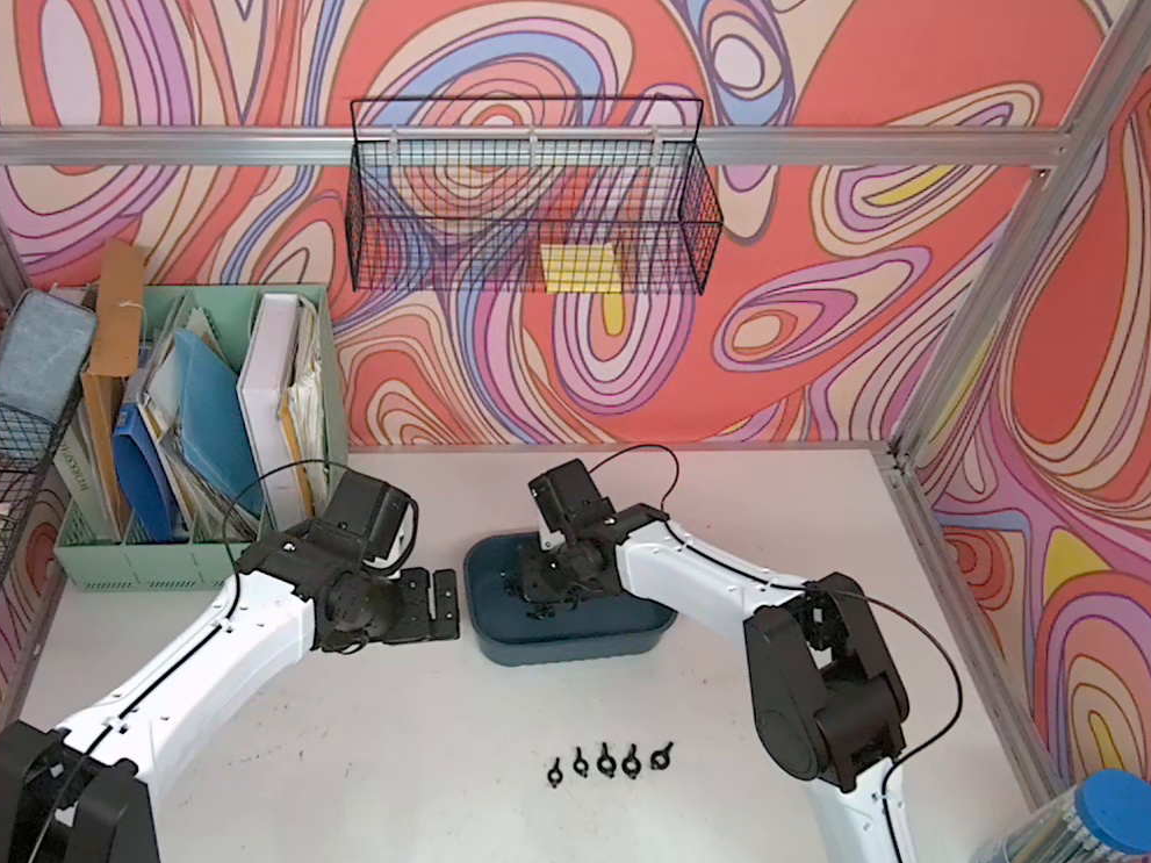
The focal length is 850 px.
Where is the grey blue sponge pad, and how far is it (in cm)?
(51, 338), 82.2 cm
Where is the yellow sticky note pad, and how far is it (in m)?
(572, 278), 0.845 m
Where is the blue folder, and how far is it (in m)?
(216, 444), 0.970 m
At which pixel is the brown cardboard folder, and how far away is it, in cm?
(117, 323), 89.9 cm
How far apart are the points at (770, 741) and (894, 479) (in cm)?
75.3
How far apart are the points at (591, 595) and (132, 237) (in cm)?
68.4
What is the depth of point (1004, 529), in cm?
105.5
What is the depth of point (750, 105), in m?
0.905
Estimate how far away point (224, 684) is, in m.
0.523
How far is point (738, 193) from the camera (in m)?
0.983
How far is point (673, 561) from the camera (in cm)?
71.2
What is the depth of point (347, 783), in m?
0.921
